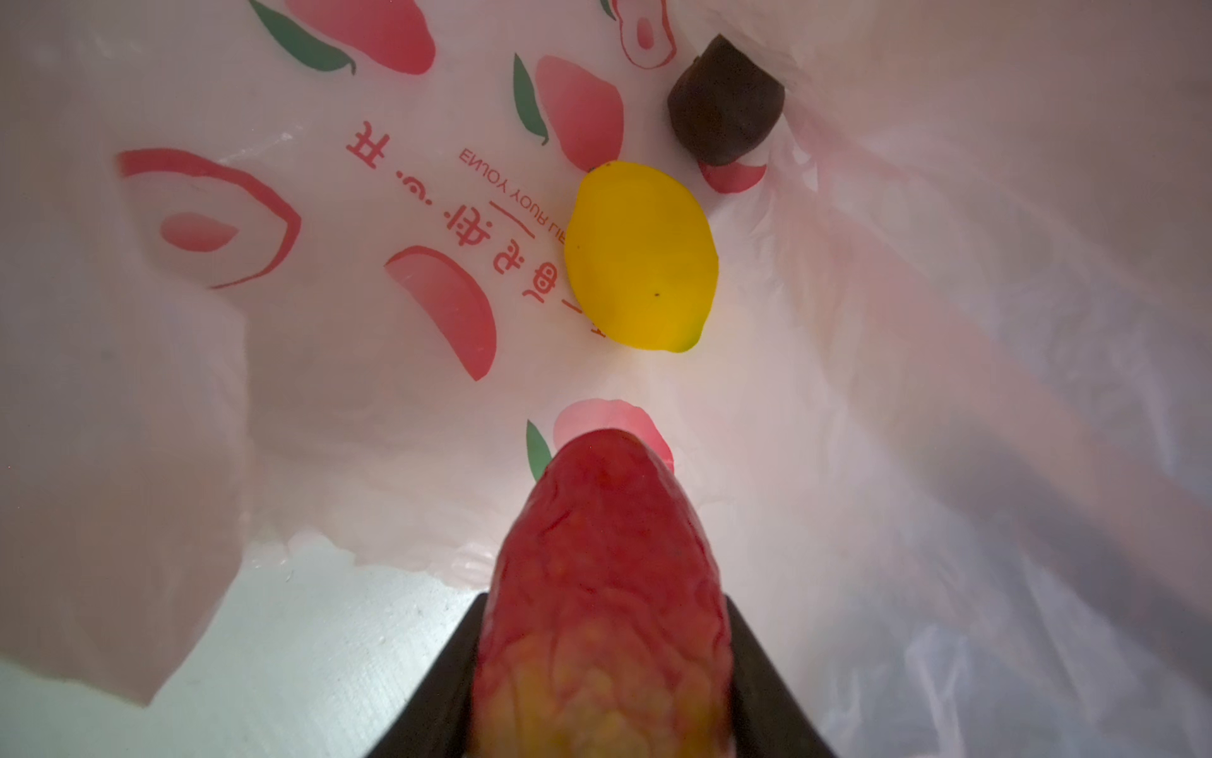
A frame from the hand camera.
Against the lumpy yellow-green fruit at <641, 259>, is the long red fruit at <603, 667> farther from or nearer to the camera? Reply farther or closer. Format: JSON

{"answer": "closer"}

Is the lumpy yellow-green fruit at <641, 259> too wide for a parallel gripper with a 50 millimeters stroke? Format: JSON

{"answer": true}

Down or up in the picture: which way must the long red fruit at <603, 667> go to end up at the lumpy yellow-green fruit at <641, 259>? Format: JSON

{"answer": "up"}

